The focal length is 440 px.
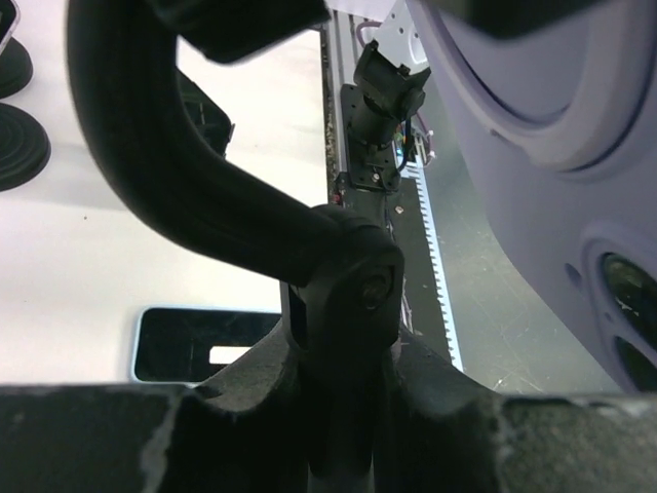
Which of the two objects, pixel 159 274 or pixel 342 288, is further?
pixel 159 274

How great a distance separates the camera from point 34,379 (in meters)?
0.37

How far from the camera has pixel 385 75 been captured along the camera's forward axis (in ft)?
1.70

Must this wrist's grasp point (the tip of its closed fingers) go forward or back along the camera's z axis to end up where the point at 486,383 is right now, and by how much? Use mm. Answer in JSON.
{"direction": "forward", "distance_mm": 339}

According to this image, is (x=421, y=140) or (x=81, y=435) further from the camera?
(x=421, y=140)

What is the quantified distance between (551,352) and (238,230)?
1.871ft

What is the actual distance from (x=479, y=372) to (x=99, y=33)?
0.51m

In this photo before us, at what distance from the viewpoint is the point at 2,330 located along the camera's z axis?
1.260 ft

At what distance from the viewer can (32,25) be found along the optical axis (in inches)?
22.50

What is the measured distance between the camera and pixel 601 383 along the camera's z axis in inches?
21.01

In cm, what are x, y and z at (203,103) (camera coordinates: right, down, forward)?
(-12.5, -14.3, 44.9)

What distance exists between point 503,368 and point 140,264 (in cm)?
41.4

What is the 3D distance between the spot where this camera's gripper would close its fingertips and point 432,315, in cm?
38.8

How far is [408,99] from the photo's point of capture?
53.0cm

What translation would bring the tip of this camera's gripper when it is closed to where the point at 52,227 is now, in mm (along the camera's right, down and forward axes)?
(-274, -38, 293)

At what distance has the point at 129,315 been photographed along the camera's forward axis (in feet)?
1.38

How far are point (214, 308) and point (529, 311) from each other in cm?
39.1

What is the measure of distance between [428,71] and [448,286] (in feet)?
0.85

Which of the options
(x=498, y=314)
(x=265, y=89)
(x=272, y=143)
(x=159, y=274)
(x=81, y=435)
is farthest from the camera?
(x=265, y=89)

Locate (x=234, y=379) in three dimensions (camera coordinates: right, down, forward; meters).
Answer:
(-0.016, 0.023, 0.077)

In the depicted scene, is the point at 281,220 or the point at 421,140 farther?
the point at 421,140

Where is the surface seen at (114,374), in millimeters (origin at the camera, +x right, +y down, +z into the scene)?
(-186, 111, 390)

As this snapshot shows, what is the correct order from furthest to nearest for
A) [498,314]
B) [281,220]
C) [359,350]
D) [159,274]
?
[498,314] > [159,274] > [359,350] > [281,220]

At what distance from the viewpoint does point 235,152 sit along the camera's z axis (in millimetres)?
562

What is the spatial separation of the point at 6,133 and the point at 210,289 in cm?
26.4

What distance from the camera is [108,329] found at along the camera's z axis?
408mm

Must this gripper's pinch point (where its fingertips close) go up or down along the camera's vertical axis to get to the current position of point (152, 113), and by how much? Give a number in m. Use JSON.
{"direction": "up", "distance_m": 0.034}
